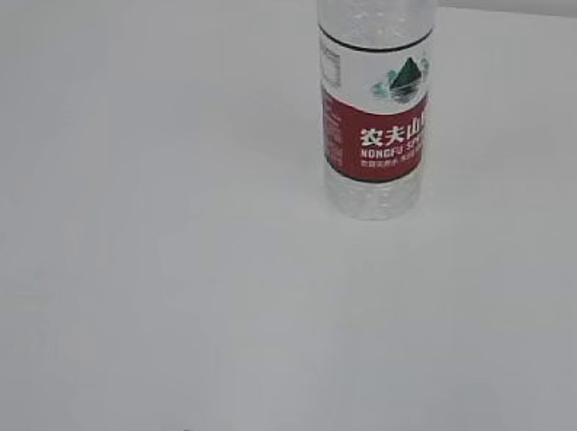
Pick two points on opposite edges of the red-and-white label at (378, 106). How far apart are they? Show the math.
Physical span: about 5.7 cm
Edges: (324, 106), (425, 106)
Apparent span = 425 - 324 = 101 px
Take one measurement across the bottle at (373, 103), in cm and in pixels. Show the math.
Physical span: about 5.8 cm
Edges: (323, 103), (426, 103)
Apparent span = 426 - 323 = 103 px
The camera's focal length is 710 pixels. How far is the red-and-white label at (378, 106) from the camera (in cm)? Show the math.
Distance from the camera = focal length * physical span / apparent span = 710 * 5.7 / 101 = 40.1 cm
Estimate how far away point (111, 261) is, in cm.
43.1
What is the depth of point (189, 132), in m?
0.506
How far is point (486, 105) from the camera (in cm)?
54.0
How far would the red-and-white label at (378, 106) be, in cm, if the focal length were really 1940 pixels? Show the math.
Distance from the camera = focal length * physical span / apparent span = 1940 * 5.7 / 101 = 109.5 cm
